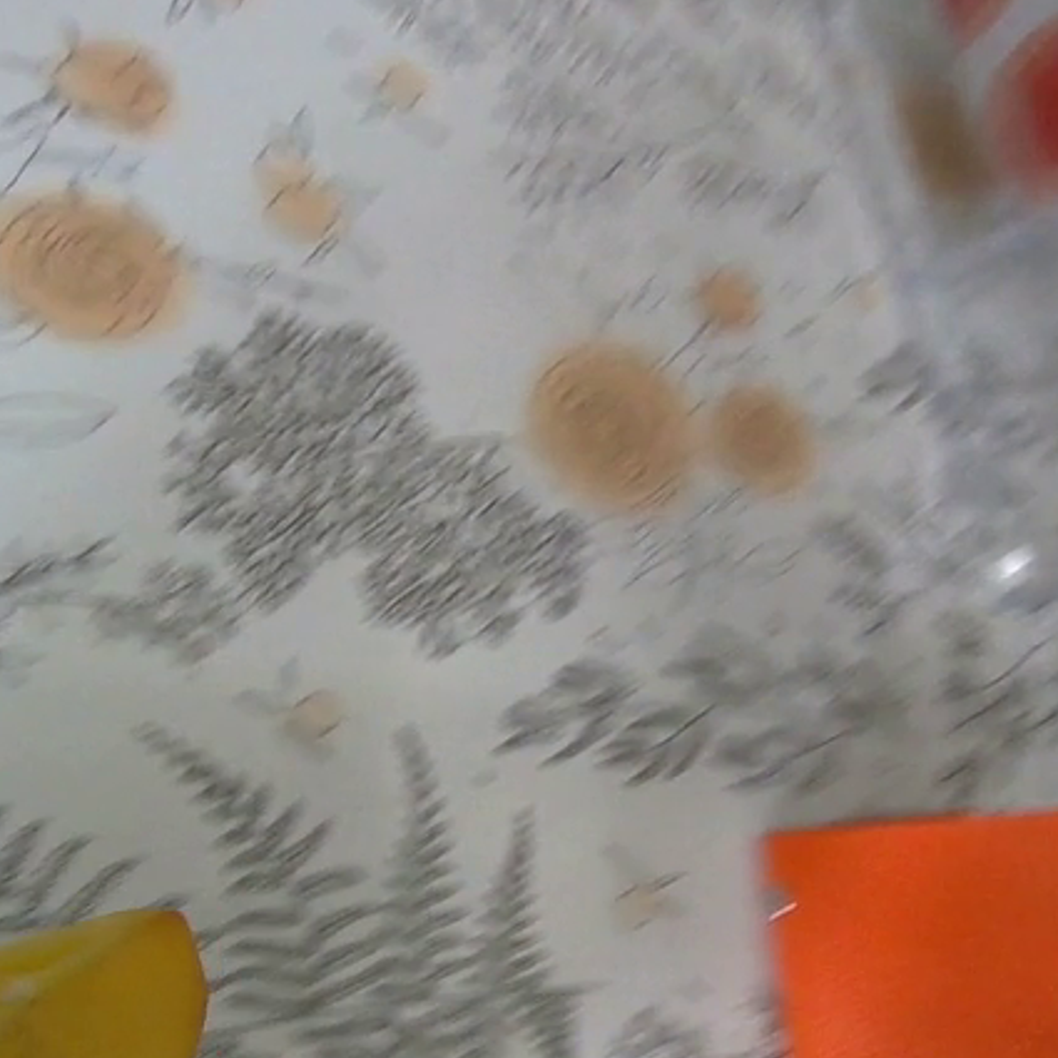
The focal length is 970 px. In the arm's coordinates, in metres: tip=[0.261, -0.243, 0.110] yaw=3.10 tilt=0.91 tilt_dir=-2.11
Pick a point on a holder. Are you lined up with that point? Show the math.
Holder: at (967, 992)
Spot straight below the gripper: (400, 932)
Gap right in the image ~ 0.114 m
Gap up in the image ~ -0.014 m
Image right, in the arm's axes = (cos(yaw), sin(yaw)) = (cos(3.10), sin(3.10)) = (-0.999, 0.042)
Image up, in the arm's axes = (-sin(yaw), cos(yaw)) = (-0.042, -0.999)
Move = gap right * image right + gap up * image up = 0.114 * (-0.999, 0.042) + (-0.014) * (-0.042, -0.999) = (-0.113, 0.019) m
Target = tip + move = (0.261, -0.243) + (-0.113, 0.019) = (0.148, -0.224) m
Distance to move = sqrt((-0.113)**2 + 0.019**2) = 0.115 m
Lined up (within 0.02 m)? 0.115 >= 0.02, so no
